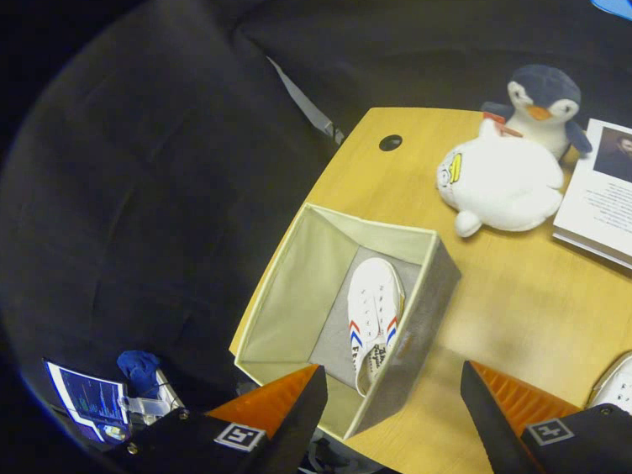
Q1. Is the white plush toy seen at (502,182) more than 0.21 m from where the picture was taken? Write 1 for yes and 0 for no.
A1. 1

Q2. Work out how far the open grey fabric storage box seen at (284,300) is from the camera's viewpoint. Report lengths in metres.
A2. 0.380 m.

Q3. What is the depth value of the penguin plush seen at (544,107) in metres?
A3. 0.224 m.

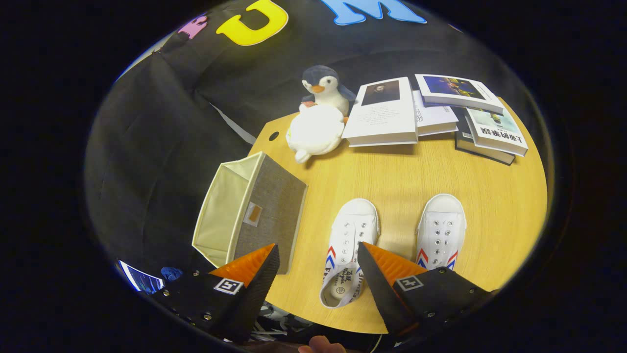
Q4. Is the plush penguin seen at (323,88) more than 0.8 m from where the picture was taken? Write 1 for yes and 0 for no.
A4. 0

Q5. Work out how far point (403,95) is from the camera's viewpoint. Report lengths in metres.
A5. 0.300 m.

Q6. What is the depth value of the tabletop seen at (407,181) in metres?
A6. 0.301 m.

